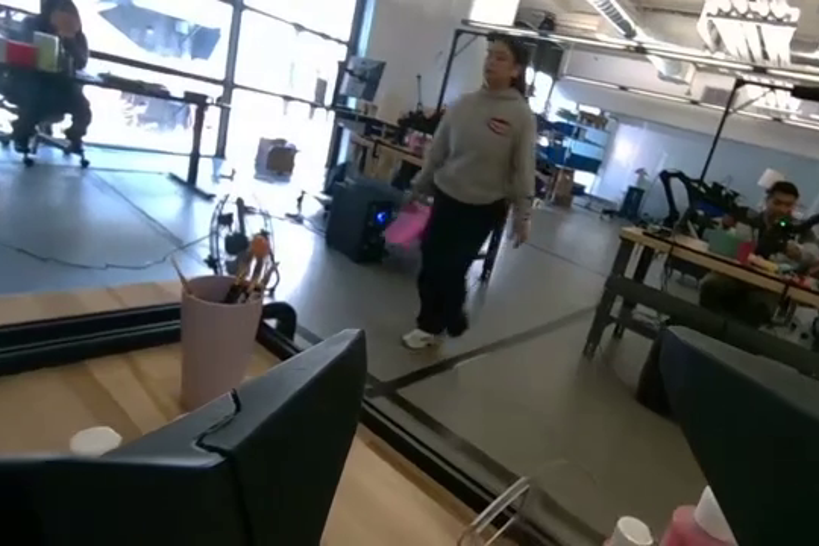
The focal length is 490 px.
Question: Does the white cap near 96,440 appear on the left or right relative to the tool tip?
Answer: Left.

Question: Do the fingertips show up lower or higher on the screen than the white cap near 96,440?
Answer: Higher.

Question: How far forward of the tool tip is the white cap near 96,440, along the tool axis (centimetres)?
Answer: 15.8 cm.

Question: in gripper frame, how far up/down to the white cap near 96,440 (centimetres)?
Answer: Down: 15.8 cm.

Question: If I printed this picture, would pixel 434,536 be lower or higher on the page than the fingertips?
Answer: Lower.

